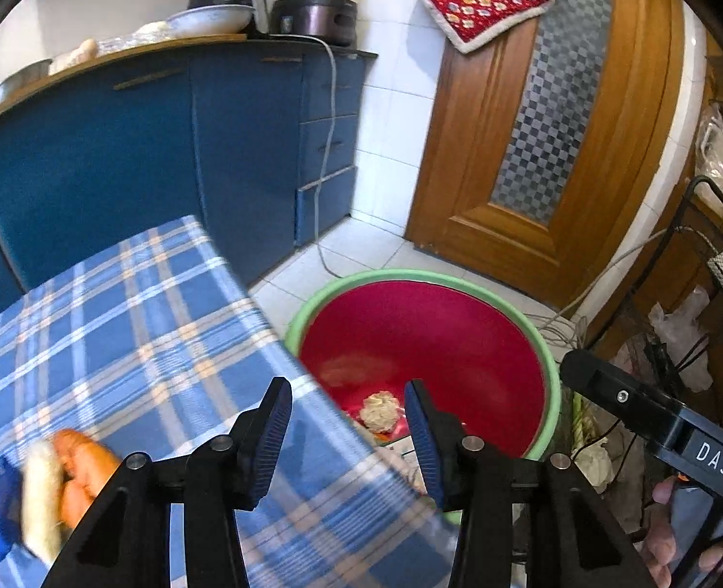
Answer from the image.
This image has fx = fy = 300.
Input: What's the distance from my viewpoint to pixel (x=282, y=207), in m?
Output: 0.949 m
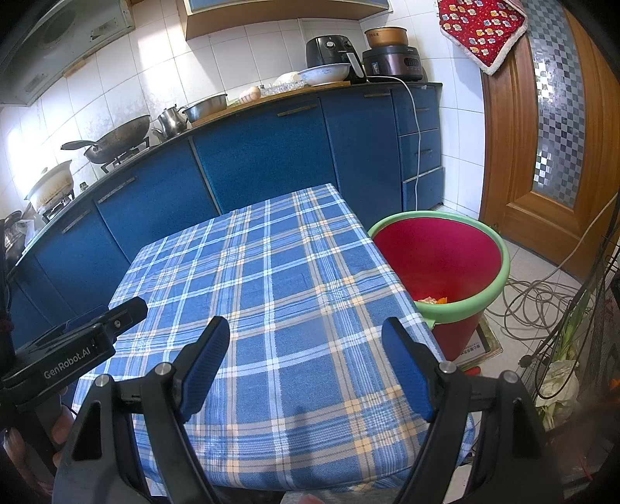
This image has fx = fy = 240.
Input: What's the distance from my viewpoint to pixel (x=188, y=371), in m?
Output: 0.069 m
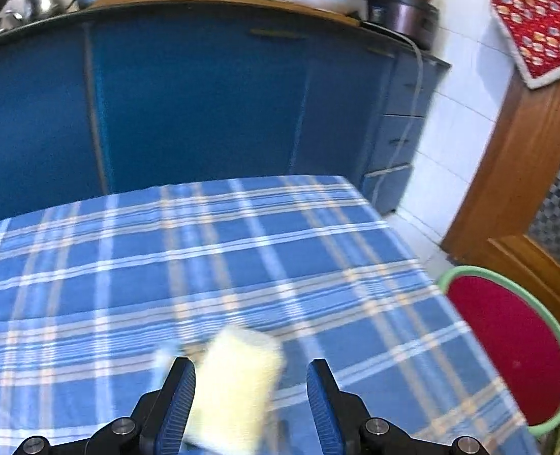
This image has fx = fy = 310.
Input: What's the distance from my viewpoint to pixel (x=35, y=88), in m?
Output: 0.329 m
